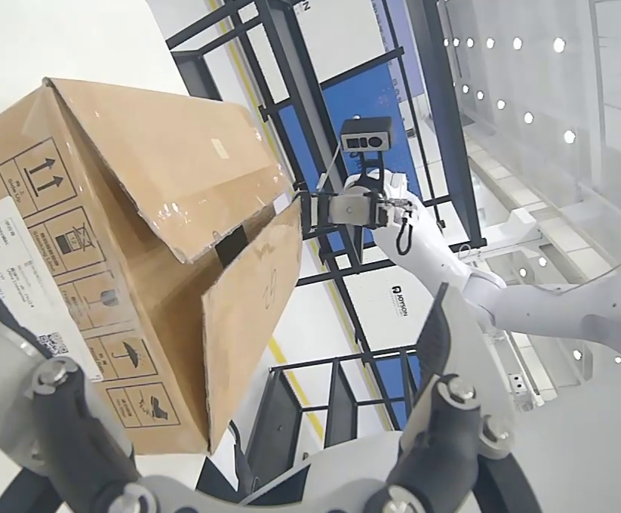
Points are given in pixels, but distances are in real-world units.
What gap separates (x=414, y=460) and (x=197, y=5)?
2.865 m

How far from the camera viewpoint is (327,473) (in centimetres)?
53.0

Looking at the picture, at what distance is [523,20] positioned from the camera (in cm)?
542.7

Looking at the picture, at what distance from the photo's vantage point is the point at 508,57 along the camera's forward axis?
5.953 metres

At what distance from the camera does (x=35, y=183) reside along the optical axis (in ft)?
0.576

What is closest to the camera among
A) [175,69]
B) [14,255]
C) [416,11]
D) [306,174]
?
[14,255]

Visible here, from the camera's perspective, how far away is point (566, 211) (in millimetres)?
5616

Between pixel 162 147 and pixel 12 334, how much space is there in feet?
0.585

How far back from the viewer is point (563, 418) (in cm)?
42.3

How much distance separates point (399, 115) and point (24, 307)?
3.043 meters

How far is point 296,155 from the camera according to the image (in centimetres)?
315.6

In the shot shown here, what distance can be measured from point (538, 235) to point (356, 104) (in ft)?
13.748

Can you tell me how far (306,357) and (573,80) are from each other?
5.226 m

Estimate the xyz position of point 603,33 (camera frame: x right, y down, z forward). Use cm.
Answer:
(343.5, -260.7, 445.7)

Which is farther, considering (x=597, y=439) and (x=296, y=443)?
(x=296, y=443)

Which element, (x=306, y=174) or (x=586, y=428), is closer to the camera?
(x=586, y=428)

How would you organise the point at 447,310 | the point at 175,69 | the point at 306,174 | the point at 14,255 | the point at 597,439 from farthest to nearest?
the point at 306,174 > the point at 175,69 > the point at 597,439 > the point at 14,255 > the point at 447,310

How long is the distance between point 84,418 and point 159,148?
0.191 metres

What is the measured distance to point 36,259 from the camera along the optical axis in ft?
0.628

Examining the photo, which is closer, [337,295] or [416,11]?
[416,11]

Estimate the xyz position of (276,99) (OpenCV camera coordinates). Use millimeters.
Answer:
(-284, -1314, 3048)

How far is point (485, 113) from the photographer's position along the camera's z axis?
20.988 feet

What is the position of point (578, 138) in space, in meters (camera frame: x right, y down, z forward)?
(3.711, -1.632, 5.371)
